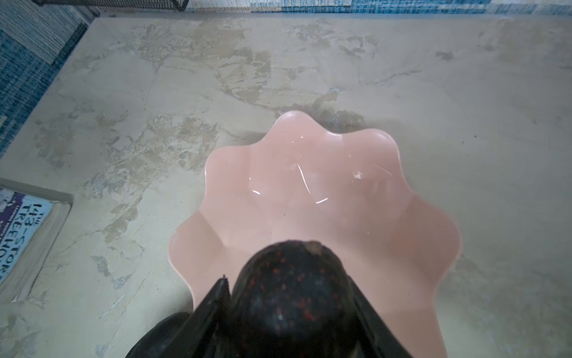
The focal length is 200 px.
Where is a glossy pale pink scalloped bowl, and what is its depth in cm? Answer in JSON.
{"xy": [310, 184], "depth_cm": 24.4}
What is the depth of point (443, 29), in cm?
30.4
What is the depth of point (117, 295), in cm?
25.9
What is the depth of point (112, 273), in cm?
27.0
